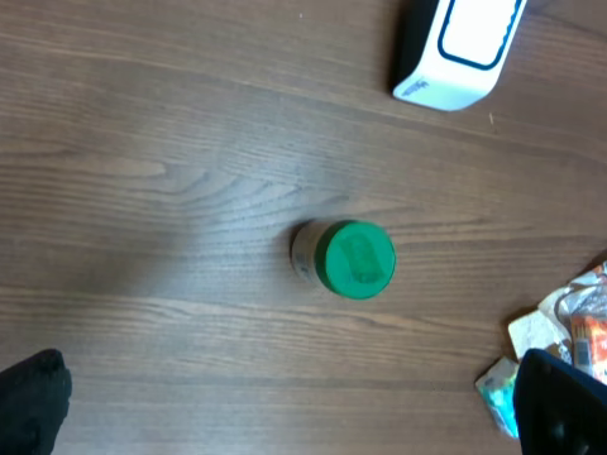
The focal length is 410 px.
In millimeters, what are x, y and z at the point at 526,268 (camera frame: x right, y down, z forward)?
(270, 50, 520)

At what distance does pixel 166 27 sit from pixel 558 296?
540 mm

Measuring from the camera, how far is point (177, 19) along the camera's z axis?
1.203 feet

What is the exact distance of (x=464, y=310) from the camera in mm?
489

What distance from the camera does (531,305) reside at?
52.4cm

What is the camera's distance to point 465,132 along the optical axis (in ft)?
1.583

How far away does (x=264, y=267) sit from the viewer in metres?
0.402

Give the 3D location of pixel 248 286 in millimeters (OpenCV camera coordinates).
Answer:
(-54, 57, 397)

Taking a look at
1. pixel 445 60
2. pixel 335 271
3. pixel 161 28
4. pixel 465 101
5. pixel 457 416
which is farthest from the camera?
pixel 457 416

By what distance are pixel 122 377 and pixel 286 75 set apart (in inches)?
12.80

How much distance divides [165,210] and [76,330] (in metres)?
0.130

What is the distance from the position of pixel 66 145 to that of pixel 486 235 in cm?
45.3

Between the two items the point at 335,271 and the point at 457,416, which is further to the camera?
the point at 457,416

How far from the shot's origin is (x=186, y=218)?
0.374 meters

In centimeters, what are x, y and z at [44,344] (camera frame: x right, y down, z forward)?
(-22.3, 10.1, 33.4)

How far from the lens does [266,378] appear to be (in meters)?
0.406

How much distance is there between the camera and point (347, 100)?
42.9cm

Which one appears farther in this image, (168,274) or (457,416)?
(457,416)

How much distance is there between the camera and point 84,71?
0.340 m

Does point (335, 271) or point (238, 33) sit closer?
point (335, 271)

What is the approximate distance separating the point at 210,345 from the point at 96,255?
13.4cm

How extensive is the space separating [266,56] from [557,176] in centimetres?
38.9

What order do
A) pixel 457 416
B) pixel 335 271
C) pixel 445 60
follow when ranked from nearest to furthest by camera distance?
pixel 335 271
pixel 445 60
pixel 457 416
